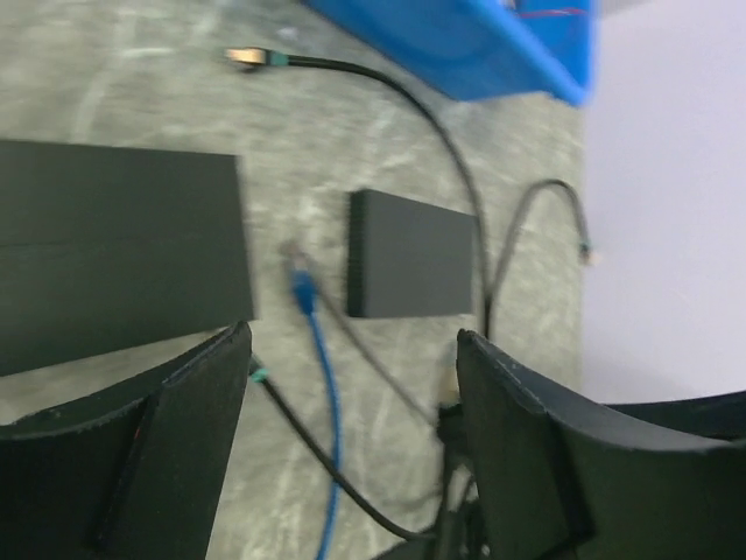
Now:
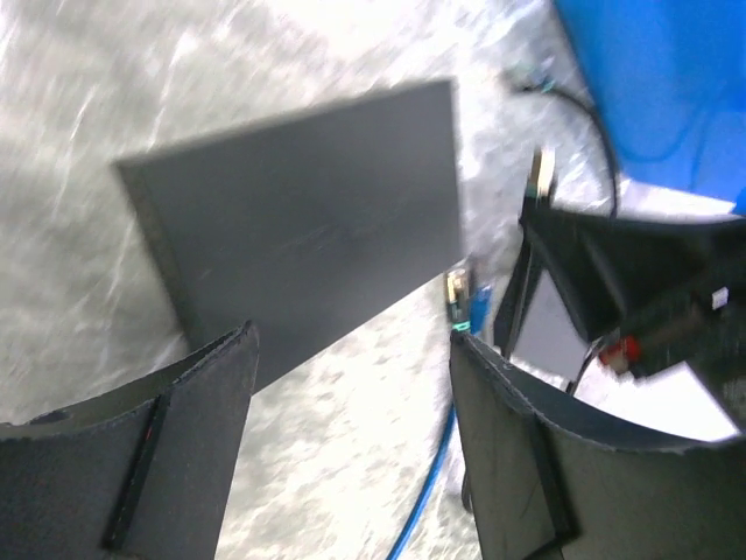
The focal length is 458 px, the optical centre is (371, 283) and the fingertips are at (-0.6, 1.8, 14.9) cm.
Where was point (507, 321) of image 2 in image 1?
[357, 289]
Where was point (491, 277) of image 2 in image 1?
[317, 254]
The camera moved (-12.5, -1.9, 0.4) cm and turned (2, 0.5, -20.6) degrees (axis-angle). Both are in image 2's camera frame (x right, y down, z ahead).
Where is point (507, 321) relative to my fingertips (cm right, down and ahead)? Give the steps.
In image 1: (357, 289)
Lens distortion: small
Without the rotation = (357, 289) rotated by (-2, -0.5, 20.6) degrees = (349, 299)
Parallax in x = 349 - 507 = -158 px
Pixels from centre = 349 - 371 = -22 px
Depth = (focal length * move right - pixels from centre * move ahead) / parallax = (458 * (-12.5) - (-22) * 0.4) / (-158) = (-5725 - (-8.8)) / (-158) = -5716.2 / (-158) = 36.2 cm
Right of the camera = (x - centre x) * depth / focal length = (507 - 371) * 36.2 / 458 = 10.7 cm
Down from the camera = (y - centre y) * depth / focal length = (321 - 283) * 36.2 / 458 = 3.0 cm
From the fingertips = (right, down, depth) - fingertips = (10.7, 3.0, 36.2) - (-0.6, 1.8, 14.9) = (11.3, 1.2, 21.3) cm
Is that point where the fingertips would close? no
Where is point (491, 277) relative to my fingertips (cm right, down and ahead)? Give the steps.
In image 1: (317, 254)
Lens distortion: small
Without the rotation = (317, 254) rotated by (-2, -0.5, 20.6) degrees = (324, 252)
Parallax in x = 324 - 491 = -167 px
Pixels from centre = 324 - 371 = -47 px
Depth = (focal length * move right - pixels from centre * move ahead) / parallax = (458 * (-12.5) - (-47) * 0.4) / (-167) = (-5725 - (-18.8)) / (-167) = -5706.2 / (-167) = 34.2 cm
Right of the camera = (x - centre x) * depth / focal length = (491 - 371) * 34.2 / 458 = 9.0 cm
Down from the camera = (y - centre y) * depth / focal length = (277 - 283) * 34.2 / 458 = -0.4 cm
From the fingertips = (right, down, depth) - fingertips = (9.0, -0.4, 34.2) - (-0.6, 1.8, 14.9) = (9.6, -2.2, 19.3) cm
Is that point where the fingertips would close? no
